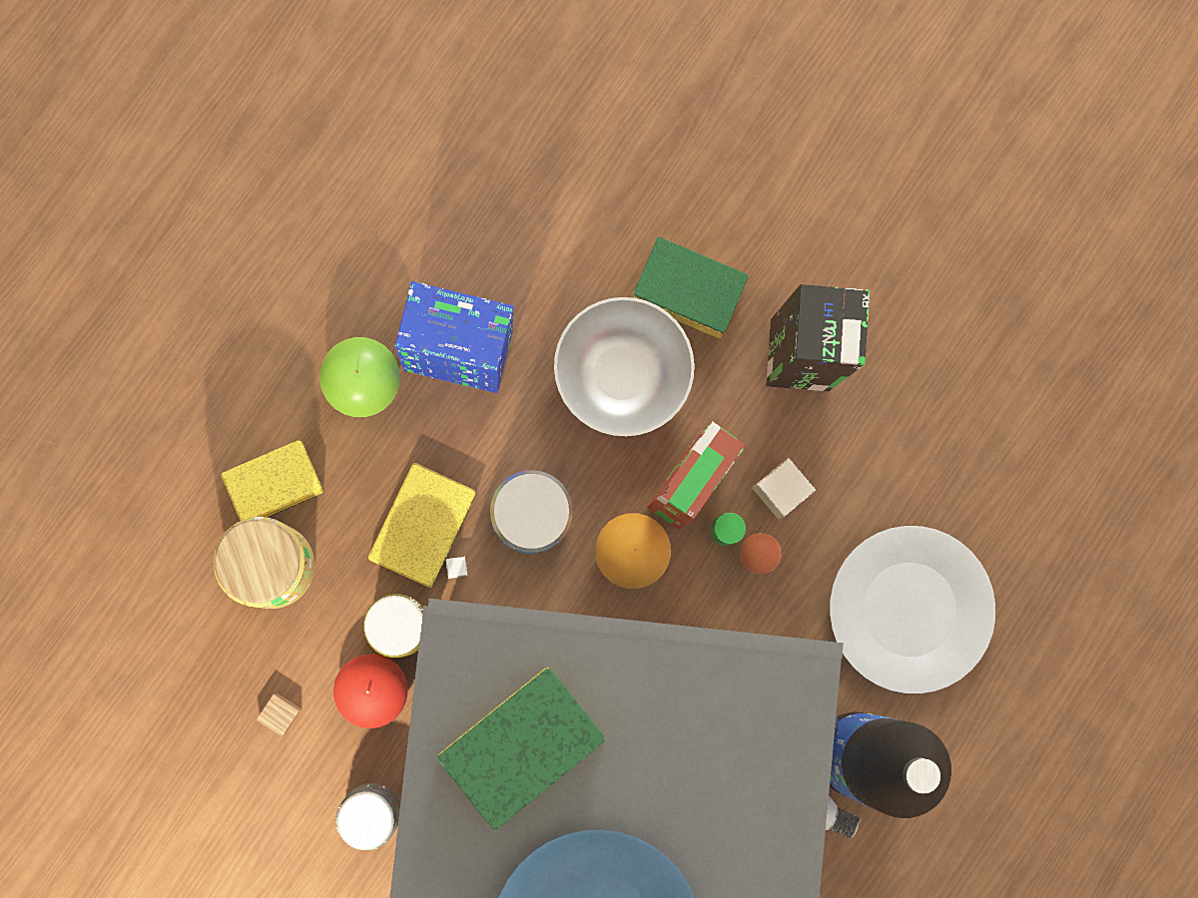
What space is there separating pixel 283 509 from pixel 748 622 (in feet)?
1.633

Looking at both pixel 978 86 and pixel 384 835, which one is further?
pixel 978 86

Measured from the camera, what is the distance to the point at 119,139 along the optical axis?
1.972 meters

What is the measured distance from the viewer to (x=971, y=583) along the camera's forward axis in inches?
77.16

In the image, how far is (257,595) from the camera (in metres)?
1.802

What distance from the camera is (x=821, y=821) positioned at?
141.9 centimetres

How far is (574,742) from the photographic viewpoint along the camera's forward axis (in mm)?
1385

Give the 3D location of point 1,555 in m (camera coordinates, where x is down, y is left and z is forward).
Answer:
(0.109, 0.615, 1.922)

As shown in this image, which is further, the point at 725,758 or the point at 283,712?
the point at 283,712

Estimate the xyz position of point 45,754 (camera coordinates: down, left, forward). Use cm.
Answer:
(31.2, 56.4, 190.4)

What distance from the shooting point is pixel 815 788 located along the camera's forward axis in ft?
4.662

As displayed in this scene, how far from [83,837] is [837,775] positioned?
764mm

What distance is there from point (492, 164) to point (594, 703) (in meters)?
0.766

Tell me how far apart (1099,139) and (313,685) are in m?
1.025

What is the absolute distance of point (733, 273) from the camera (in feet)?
6.403

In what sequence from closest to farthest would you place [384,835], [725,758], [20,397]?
[725,758] < [384,835] < [20,397]

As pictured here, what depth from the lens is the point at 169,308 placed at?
6.421 feet
